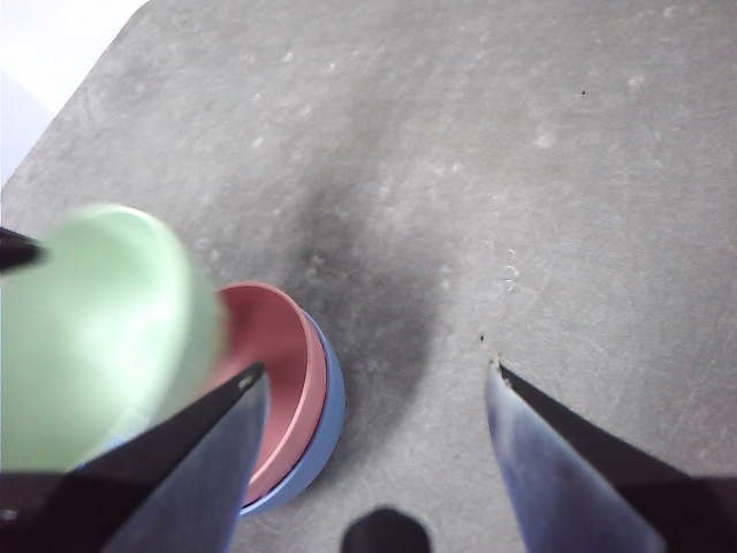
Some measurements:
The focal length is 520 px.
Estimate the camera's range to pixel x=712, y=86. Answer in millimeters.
approximately 402 mm
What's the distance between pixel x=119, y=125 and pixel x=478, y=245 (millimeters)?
approximately 574 mm
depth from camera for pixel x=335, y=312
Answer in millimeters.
approximately 434 mm
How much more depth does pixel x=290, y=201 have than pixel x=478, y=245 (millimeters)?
approximately 110 mm
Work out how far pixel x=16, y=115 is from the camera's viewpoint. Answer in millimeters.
approximately 803 mm
